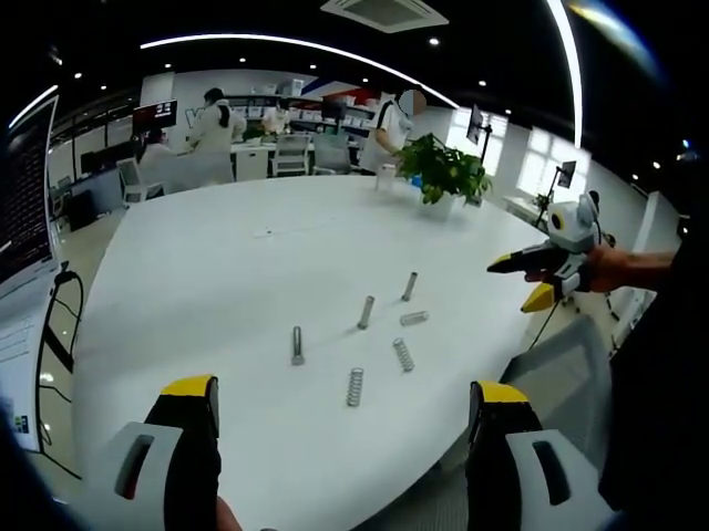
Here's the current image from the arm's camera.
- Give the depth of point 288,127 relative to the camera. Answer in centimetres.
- The depth is 383.6 cm.
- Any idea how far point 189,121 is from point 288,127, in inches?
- Best guess: 92.7 in.
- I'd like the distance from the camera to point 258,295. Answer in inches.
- Roughly 14.9 in from the viewpoint.
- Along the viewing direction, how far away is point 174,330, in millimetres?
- Roughly 280 mm from the viewpoint.
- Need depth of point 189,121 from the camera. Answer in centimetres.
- Depth: 335.7 cm.
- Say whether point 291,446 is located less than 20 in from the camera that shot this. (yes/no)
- Yes
